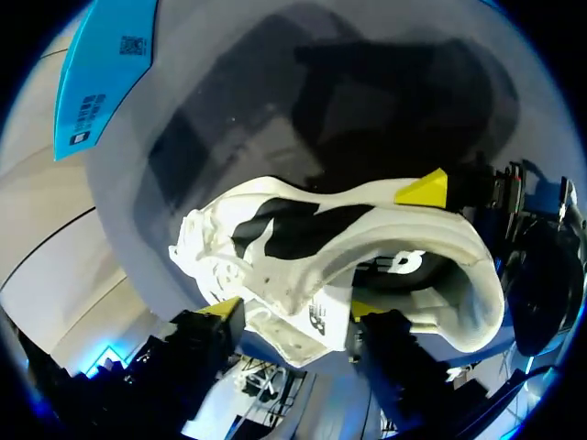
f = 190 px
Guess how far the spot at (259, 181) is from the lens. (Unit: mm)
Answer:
The camera is 175 millimeters from the spot at (259, 181).
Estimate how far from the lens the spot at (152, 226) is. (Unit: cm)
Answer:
29.1 centimeters, roughly.
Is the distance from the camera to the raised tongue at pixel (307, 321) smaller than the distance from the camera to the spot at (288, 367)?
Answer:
Yes.
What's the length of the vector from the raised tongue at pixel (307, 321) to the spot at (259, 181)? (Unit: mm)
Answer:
128 millimeters or so.
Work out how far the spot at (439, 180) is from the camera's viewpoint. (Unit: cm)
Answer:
The spot at (439, 180) sits about 8.6 centimeters away.
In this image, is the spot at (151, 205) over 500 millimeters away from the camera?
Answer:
No.
